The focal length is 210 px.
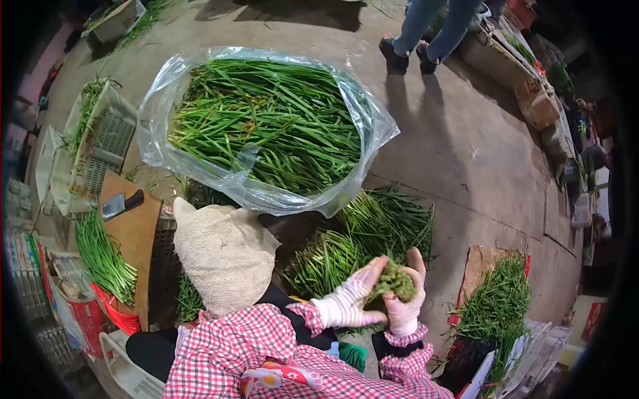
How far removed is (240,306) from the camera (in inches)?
12.00

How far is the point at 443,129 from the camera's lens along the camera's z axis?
2.747ft

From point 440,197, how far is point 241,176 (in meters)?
0.843

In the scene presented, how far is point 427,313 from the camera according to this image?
2.480 ft

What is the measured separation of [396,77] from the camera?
0.911 metres

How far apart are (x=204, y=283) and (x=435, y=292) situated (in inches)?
37.35

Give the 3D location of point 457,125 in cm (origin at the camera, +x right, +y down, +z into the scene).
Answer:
(77.4, -37.3, 85.1)

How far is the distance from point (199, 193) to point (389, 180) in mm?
802

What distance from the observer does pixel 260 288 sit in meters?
0.340

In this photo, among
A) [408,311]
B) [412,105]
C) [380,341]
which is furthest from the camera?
[412,105]

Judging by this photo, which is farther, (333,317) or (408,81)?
(408,81)

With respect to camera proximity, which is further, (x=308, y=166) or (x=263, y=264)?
(x=308, y=166)

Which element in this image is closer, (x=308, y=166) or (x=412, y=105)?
(x=308, y=166)

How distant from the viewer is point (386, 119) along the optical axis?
37.7 centimetres

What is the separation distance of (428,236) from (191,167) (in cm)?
88.9

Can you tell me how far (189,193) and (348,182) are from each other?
0.701 meters

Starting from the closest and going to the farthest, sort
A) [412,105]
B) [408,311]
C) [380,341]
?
[408,311] < [380,341] < [412,105]

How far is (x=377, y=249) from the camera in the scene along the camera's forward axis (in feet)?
2.161

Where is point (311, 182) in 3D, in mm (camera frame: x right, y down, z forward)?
(-2, -28, 458)

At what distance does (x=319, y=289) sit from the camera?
1.961 ft

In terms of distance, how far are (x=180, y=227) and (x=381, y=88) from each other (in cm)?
100.9

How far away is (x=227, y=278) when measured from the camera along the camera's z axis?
12.07 inches

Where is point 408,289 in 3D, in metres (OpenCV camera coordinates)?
(0.154, 0.153, 0.281)
